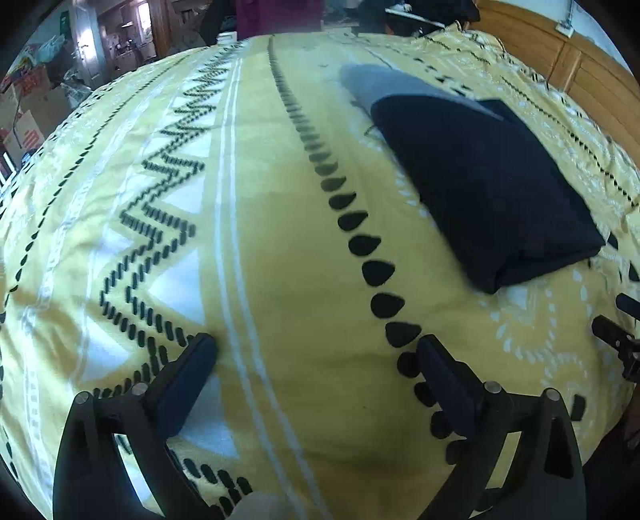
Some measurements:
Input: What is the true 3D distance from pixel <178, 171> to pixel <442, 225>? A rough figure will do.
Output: Roughly 8 in in a straight line.
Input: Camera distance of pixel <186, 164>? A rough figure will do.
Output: Looks like 7 in.
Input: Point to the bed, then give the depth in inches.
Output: <280, 248>, 5 in
